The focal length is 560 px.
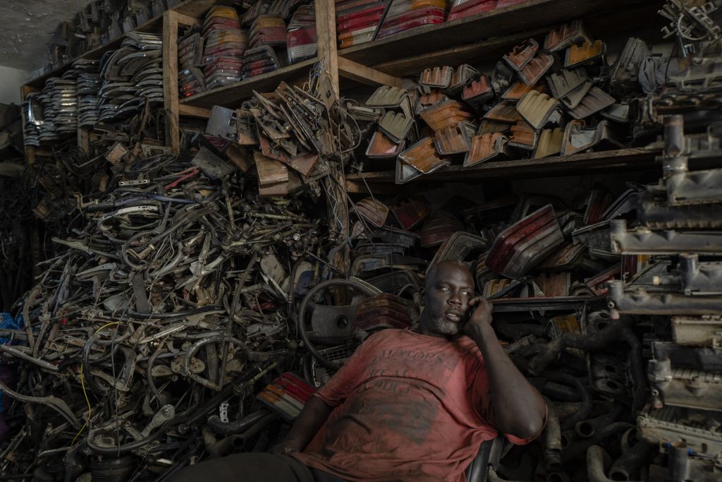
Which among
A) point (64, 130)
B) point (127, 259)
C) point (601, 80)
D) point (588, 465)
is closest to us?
point (588, 465)

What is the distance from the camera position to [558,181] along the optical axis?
168 inches

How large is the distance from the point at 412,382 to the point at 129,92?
561cm

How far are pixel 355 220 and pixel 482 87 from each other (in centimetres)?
142

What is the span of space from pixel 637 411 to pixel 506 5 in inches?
106

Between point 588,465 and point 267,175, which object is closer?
point 588,465

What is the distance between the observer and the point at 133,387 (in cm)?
392

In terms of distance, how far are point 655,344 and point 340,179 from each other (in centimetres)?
285

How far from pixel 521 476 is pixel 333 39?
3.47 meters

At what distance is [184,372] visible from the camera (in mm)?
3730

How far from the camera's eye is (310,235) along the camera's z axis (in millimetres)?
4547

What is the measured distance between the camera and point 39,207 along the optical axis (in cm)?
650

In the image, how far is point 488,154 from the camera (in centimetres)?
377

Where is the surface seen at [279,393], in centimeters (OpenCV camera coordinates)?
(-51, 95, 348)

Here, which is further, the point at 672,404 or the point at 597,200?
the point at 597,200

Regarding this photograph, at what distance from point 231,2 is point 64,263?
10.6ft

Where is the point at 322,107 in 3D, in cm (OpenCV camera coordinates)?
(-29, -101, 426)

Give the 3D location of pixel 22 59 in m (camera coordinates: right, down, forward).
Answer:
(-5.65, -3.03, 9.36)

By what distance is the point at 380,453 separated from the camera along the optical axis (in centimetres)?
234

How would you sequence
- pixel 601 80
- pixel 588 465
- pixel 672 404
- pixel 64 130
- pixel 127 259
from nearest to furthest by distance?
pixel 672 404 → pixel 588 465 → pixel 601 80 → pixel 127 259 → pixel 64 130

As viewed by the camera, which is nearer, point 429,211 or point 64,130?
point 429,211

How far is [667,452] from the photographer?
6.83ft

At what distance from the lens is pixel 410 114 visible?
14.2 ft
